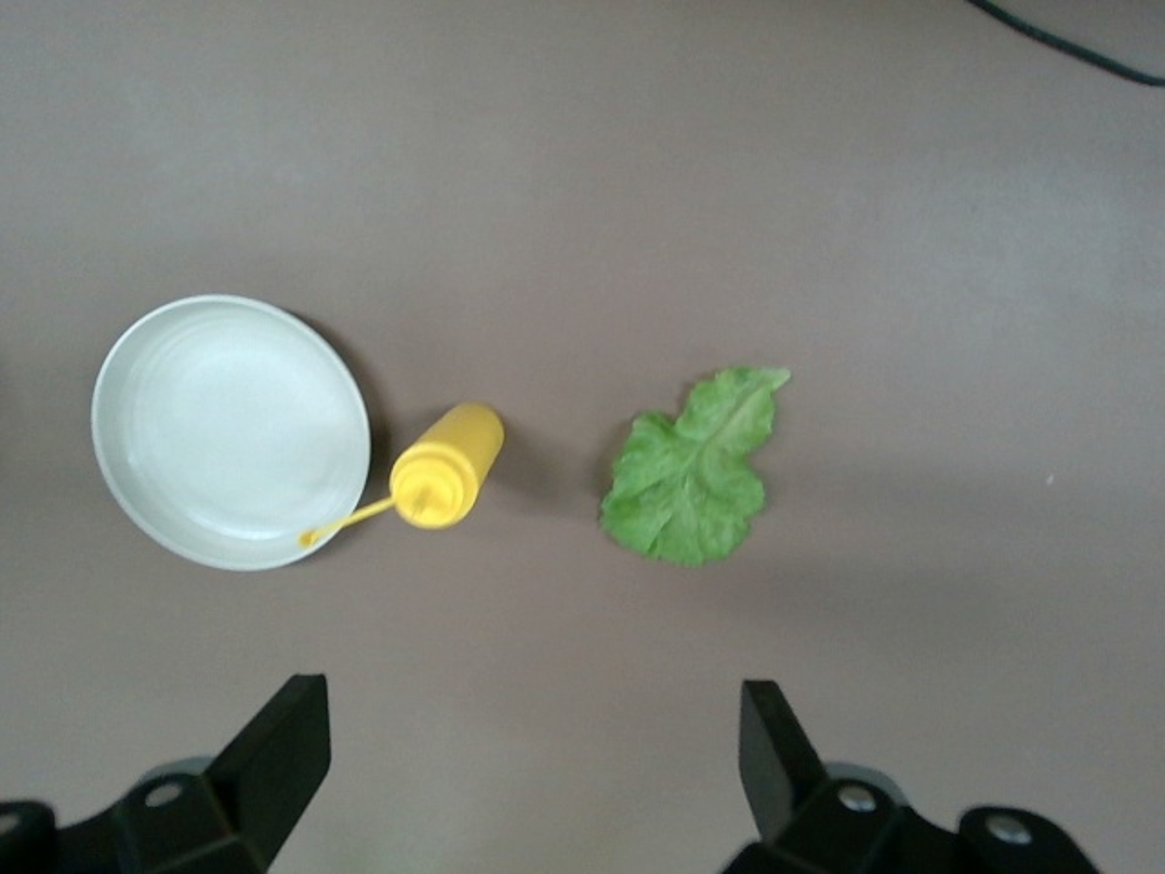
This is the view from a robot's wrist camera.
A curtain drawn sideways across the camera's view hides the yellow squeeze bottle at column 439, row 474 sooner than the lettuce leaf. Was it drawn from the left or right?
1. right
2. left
2.
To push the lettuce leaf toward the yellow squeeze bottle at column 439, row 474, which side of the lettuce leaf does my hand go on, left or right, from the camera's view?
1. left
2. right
2.
